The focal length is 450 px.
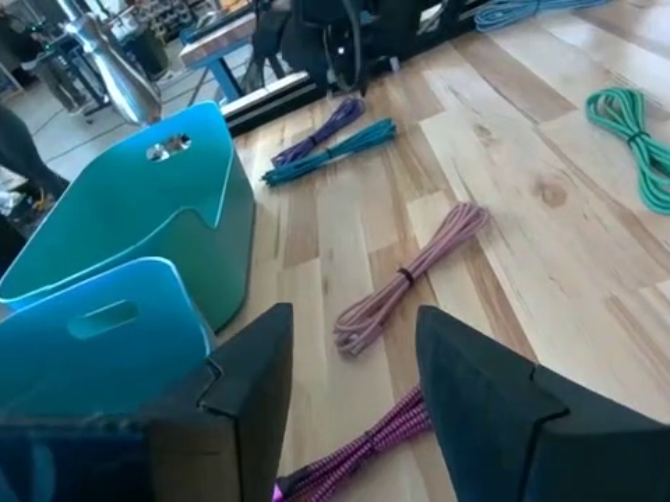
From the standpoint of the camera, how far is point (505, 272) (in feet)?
1.090

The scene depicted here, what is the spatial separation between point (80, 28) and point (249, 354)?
64.0 cm

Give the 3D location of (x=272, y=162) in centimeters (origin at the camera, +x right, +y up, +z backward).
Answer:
(-8.3, 11.9, -60.4)

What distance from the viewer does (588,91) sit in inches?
17.61

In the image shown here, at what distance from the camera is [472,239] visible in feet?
1.211

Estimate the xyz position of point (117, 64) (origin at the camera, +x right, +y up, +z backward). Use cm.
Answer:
(-28.9, 24.8, -58.8)

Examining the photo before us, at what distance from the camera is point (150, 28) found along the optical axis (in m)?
5.115

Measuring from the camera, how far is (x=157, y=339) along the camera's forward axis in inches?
13.14

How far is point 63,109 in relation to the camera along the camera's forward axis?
17.065 ft

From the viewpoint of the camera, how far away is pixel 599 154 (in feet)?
1.240

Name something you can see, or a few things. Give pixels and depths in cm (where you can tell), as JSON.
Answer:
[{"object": "teal bin", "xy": [150, 209], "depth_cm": 58.2}, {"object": "blue-grey bin", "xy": [80, 350], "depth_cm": 33.7}, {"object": "magenta braided cable", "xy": [360, 449]}]

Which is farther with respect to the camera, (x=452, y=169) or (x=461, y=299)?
(x=452, y=169)

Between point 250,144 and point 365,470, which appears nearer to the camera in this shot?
point 365,470

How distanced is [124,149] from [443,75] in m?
0.422

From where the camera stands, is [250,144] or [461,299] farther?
[250,144]

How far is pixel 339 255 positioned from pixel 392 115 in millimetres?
251

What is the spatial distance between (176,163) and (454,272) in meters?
0.385

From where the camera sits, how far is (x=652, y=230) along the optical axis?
30.7 centimetres
